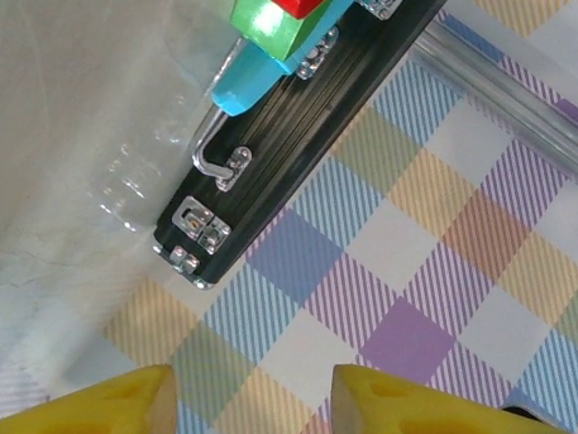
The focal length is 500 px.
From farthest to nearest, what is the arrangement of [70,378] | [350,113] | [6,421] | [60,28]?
1. [70,378]
2. [350,113]
3. [60,28]
4. [6,421]

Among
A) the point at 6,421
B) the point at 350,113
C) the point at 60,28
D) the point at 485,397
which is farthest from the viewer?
the point at 485,397

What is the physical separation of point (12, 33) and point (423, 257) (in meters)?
0.597

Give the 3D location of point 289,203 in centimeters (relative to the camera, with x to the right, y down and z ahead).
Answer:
(-0.1, -1.8, 63.6)

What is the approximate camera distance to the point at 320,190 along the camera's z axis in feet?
2.113

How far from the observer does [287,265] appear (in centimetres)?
62.5

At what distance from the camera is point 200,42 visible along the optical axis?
0.210 m

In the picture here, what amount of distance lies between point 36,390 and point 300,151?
1.080 ft

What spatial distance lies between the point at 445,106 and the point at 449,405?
0.661 metres

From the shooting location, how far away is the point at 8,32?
0.107 metres

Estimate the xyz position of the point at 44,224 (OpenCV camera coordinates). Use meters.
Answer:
(-0.102, 0.003, 0.199)

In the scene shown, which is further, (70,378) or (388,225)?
(388,225)

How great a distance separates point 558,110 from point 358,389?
693 mm

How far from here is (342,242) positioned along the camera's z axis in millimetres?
638

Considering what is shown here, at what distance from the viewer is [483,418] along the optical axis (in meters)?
0.071

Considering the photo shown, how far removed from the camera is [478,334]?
25.34 inches

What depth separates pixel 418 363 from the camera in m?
0.629

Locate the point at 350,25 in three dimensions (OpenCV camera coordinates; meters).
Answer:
(0.036, -0.112, 0.291)

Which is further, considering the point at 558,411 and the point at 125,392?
the point at 558,411

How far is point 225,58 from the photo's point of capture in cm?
25.4

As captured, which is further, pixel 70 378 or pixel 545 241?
pixel 545 241

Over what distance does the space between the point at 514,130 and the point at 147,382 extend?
70.7 cm

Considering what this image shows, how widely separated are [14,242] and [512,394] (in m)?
0.627
